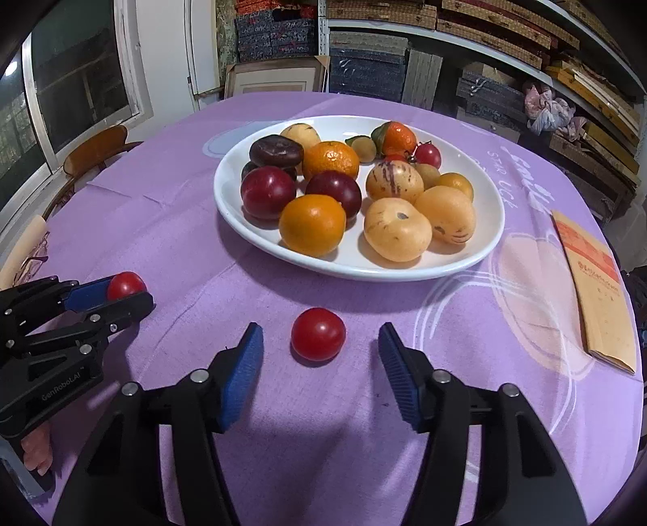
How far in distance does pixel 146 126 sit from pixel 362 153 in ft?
4.317

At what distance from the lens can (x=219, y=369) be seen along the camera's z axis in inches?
3.14

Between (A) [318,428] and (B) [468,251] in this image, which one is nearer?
(A) [318,428]

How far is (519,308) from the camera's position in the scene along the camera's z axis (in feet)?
0.466

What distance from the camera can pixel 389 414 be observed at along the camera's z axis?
108mm

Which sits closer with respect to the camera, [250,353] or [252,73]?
[250,353]

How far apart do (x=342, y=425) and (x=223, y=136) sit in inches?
16.18

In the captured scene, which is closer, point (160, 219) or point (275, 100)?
point (160, 219)

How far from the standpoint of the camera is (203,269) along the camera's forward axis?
0.549 feet

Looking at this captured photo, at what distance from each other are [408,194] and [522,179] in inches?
10.74

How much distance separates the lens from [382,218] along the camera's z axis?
0.474ft

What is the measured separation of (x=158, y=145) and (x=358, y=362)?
19.38 inches

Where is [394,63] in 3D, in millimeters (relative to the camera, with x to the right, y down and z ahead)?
(364, -989, 863)

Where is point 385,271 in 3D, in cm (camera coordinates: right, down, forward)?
(3.2, 0.2, 12.0)

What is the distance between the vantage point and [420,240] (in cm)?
13.8

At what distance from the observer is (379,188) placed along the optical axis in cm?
16.5

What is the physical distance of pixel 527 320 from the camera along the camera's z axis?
5.29 inches

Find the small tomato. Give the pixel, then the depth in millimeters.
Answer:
(318, 333), 116 millimeters
